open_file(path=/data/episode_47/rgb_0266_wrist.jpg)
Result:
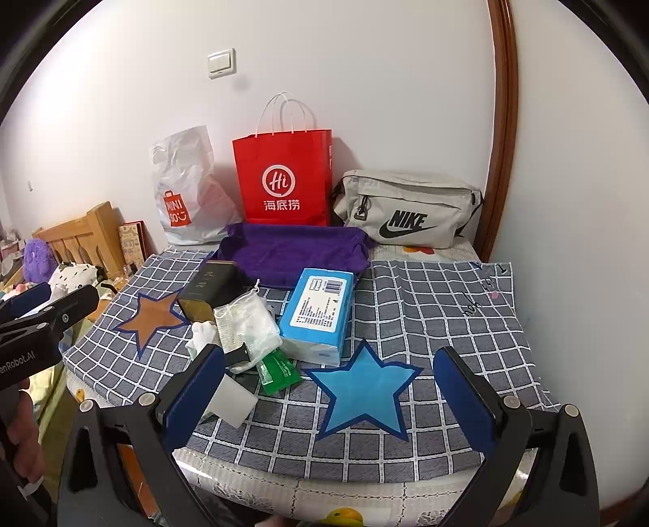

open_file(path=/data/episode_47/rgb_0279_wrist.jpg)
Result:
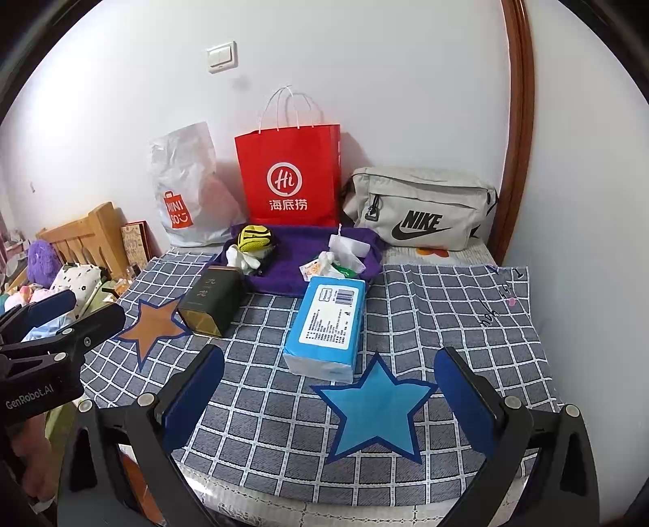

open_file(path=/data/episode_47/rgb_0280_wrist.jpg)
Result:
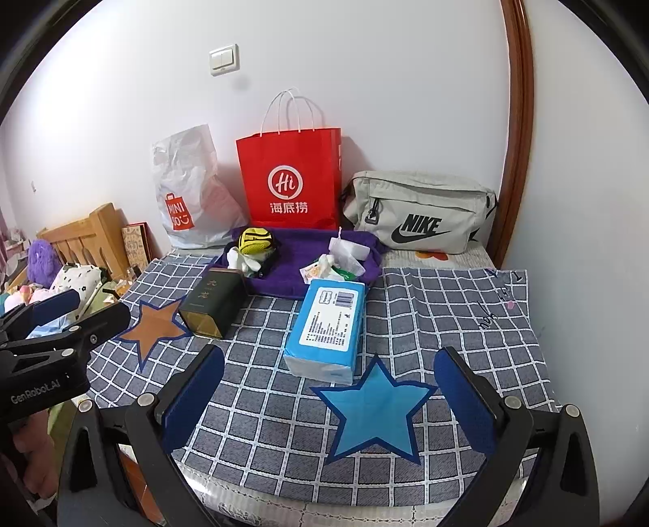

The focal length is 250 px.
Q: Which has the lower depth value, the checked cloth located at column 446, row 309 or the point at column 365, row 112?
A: checked cloth located at column 446, row 309
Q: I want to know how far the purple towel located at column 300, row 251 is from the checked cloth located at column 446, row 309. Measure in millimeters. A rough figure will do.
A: 346
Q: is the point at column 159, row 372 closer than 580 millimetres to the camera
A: Yes.
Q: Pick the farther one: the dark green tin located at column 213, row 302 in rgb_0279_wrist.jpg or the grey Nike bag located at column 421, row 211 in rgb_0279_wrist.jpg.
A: grey Nike bag
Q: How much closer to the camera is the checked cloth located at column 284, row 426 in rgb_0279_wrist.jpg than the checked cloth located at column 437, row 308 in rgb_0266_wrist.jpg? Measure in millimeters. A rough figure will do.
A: 157
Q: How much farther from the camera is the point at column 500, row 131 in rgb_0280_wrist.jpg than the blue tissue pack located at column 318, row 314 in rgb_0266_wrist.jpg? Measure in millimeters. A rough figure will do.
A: 130
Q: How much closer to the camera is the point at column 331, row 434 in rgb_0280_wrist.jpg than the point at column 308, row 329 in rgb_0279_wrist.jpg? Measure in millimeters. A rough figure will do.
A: 63
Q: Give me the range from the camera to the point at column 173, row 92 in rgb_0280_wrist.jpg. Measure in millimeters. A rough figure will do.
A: 498
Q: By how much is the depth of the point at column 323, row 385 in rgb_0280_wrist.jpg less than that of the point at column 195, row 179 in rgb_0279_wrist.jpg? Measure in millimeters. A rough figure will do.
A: 162
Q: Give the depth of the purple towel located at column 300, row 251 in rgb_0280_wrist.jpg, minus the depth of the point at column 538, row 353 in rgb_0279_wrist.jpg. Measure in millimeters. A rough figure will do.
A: 282
